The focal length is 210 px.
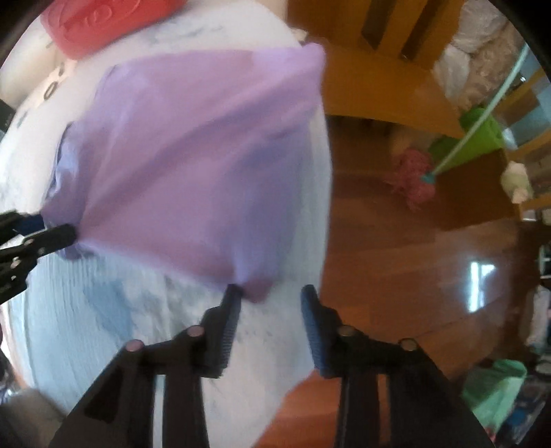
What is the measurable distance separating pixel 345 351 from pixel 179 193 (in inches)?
5.22

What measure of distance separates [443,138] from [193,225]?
1.128 metres

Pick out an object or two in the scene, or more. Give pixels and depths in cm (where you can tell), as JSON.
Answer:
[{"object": "green bucket", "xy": [482, 134]}, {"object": "shiny brown wood floor", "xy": [395, 241], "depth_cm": 86.6}]

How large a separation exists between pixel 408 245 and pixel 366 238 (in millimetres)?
240

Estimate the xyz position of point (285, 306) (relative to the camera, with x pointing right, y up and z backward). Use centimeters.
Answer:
(0.9, -4.9, -14.0)

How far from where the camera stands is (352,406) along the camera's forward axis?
44 mm

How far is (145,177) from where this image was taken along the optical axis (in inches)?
5.05

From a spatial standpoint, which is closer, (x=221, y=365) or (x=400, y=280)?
(x=221, y=365)

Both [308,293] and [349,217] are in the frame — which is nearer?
[308,293]

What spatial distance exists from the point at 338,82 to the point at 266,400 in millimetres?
592

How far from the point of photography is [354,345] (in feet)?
0.224

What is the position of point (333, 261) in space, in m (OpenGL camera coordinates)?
(0.255, -0.112, -0.852)

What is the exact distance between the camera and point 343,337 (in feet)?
0.241

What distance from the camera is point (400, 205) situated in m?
0.894

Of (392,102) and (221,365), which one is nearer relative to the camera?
(221,365)

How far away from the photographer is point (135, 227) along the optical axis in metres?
0.127

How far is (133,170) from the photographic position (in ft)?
0.407

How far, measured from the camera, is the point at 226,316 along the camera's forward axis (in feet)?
0.294
